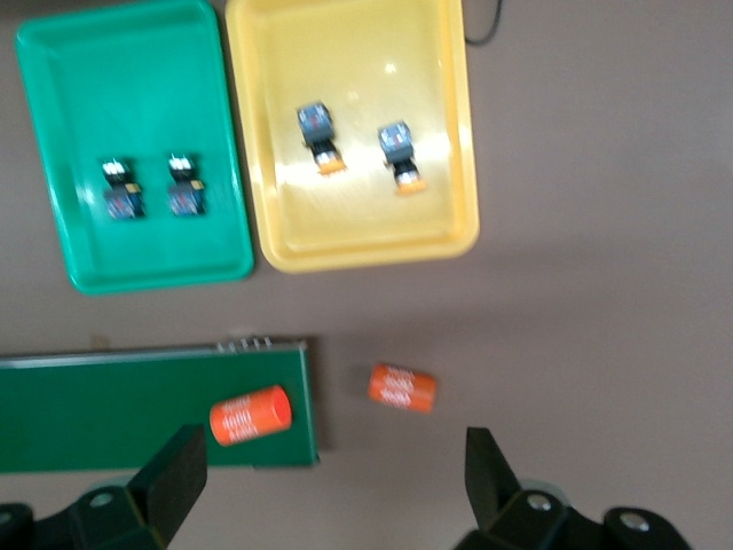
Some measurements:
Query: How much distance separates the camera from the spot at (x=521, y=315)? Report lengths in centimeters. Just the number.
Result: 56
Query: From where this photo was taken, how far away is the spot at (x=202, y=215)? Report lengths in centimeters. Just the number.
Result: 57
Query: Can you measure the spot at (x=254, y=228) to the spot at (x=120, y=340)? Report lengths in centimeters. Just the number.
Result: 25
